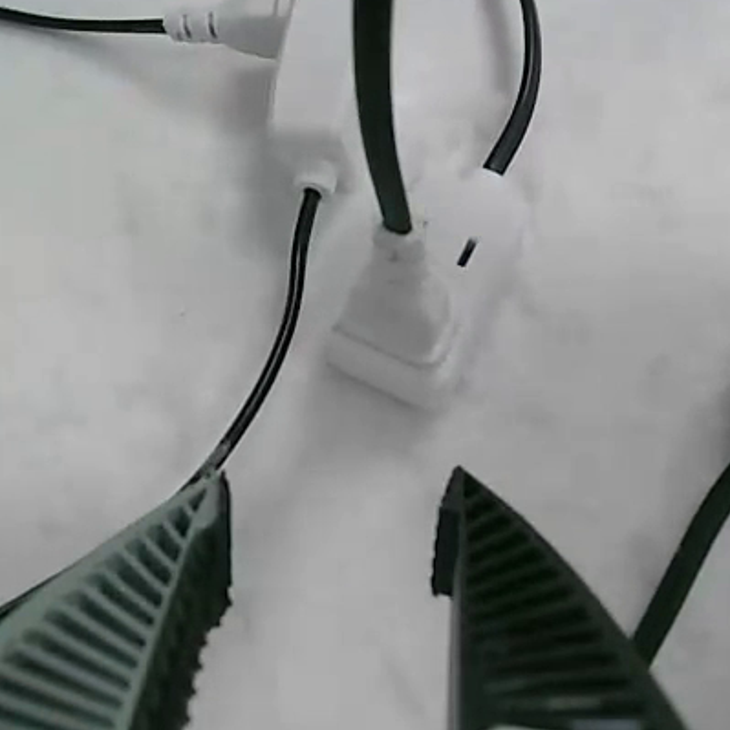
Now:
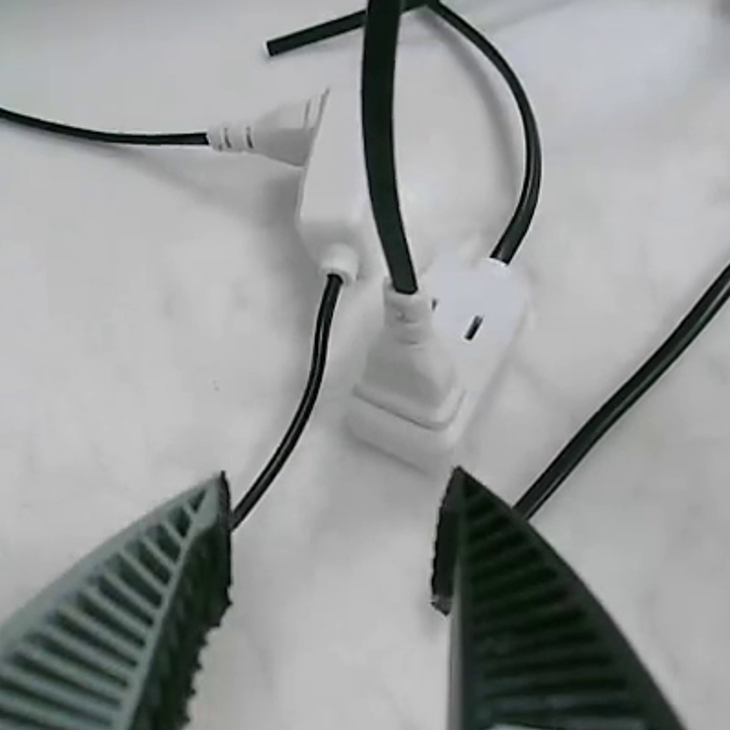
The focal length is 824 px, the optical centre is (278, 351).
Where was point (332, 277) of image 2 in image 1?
[308, 192]
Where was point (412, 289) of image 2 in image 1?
[406, 228]
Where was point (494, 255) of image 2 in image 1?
[488, 165]
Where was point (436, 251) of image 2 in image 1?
[425, 162]
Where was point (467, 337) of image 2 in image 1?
[460, 264]
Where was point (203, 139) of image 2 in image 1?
[160, 27]
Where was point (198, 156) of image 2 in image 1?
[154, 45]
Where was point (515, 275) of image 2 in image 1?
[510, 189]
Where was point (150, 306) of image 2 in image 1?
[110, 223]
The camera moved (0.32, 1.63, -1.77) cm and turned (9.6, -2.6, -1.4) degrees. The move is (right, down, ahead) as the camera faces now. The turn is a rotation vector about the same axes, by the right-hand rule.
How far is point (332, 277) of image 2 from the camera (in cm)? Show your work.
Same point in image 1: (308, 192)
Lens distortion: small
With the camera's turn undone = (308, 192) rotated by (-9.6, 2.6, 1.4) degrees = (347, 333)
Shift in y = 333 - 277 = 56 px
Pixels from centre = 333 - 351 = -18 px
Depth = (focal length * move down - pixels from centre * move ahead) / shift = (824 * 1.63 - (-18) * (-1.77)) / 56 = (1343.12 - 31.86) / 56 = 1311.26 / 56 = 23.4 cm
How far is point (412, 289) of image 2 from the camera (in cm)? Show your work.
Same point in image 1: (406, 228)
Lens distortion: small
With the camera's turn undone = (406, 228) rotated by (-9.6, 2.6, 1.4) degrees = (444, 370)
Shift in y = 370 - 289 = 81 px
Pixels from centre = 370 - 351 = 19 px
Depth = (focal length * move down - pixels from centre * move ahead) / shift = (824 * 1.63 - 19 * (-1.77)) / 81 = (1343.12 - (-33.63)) / 81 = 1376.75 / 81 = 17.0 cm
